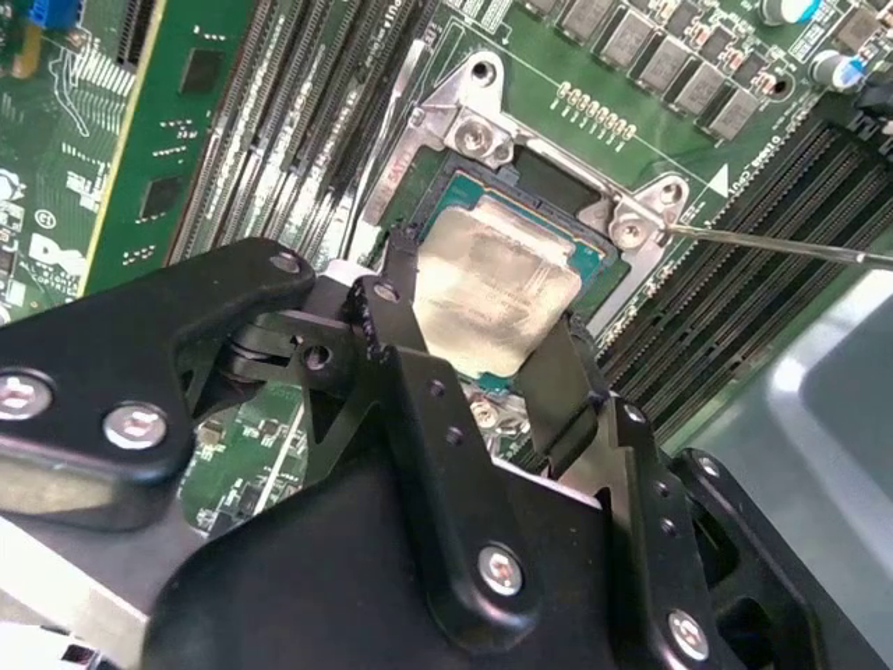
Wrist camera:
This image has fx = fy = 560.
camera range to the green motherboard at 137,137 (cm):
10
